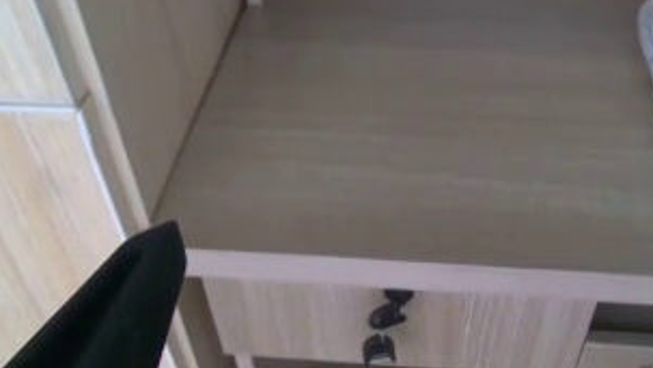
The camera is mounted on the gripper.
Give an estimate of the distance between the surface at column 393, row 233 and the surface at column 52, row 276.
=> 239 millimeters
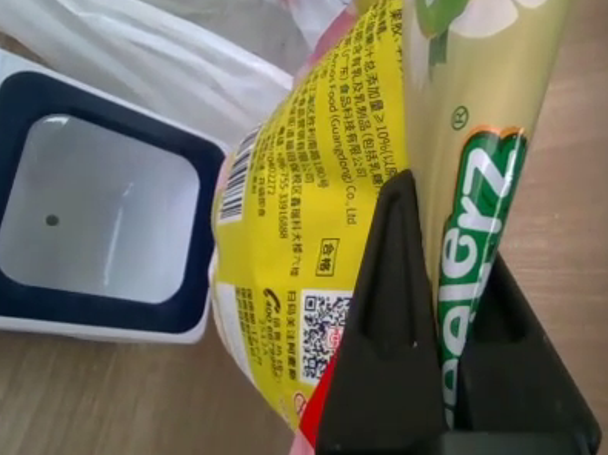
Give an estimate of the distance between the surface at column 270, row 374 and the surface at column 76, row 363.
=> 127 millimeters
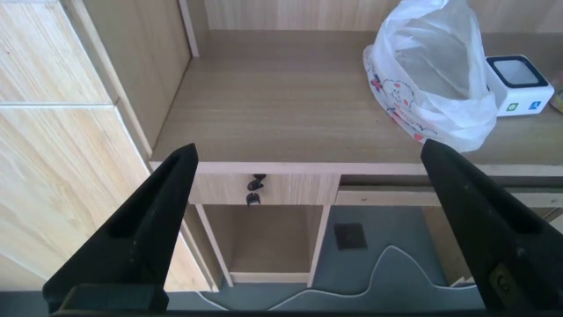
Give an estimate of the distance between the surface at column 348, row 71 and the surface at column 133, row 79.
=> 412 millimeters
